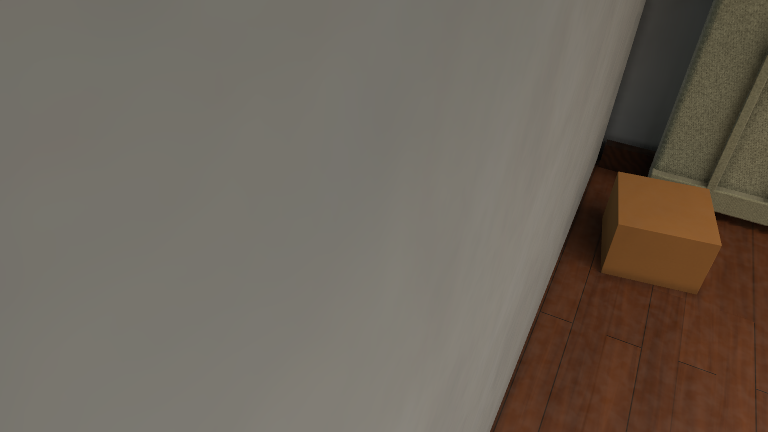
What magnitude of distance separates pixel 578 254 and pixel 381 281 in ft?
7.39

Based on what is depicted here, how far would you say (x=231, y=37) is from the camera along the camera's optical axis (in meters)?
0.16

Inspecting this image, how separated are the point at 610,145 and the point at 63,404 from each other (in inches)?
119.47

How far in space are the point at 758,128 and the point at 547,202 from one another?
5.734 feet

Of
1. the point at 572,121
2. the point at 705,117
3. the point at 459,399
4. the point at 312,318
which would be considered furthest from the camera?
the point at 705,117

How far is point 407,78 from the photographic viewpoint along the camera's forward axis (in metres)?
0.28

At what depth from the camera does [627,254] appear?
2271 mm

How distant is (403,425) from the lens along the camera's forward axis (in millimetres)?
530

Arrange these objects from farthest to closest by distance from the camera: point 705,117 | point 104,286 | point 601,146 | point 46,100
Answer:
1. point 601,146
2. point 705,117
3. point 104,286
4. point 46,100

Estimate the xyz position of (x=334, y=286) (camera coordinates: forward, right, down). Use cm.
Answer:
(27.6, -2.3, 3.3)

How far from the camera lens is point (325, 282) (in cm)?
26.5

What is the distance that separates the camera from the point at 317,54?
199 mm

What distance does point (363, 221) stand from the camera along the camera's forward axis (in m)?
0.28

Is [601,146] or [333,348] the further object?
[601,146]

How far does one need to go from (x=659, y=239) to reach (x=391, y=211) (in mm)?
2133

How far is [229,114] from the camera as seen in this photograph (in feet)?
0.54

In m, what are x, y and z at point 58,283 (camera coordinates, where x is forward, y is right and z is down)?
(0.129, -0.071, 0.015)

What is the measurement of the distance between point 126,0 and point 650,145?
3089 mm

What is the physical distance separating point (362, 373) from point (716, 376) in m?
2.01

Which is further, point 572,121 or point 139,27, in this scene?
point 572,121

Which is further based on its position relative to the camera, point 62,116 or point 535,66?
point 535,66

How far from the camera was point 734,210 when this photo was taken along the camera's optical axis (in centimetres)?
258.8

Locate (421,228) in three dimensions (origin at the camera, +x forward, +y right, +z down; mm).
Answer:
(384, 24, 8)
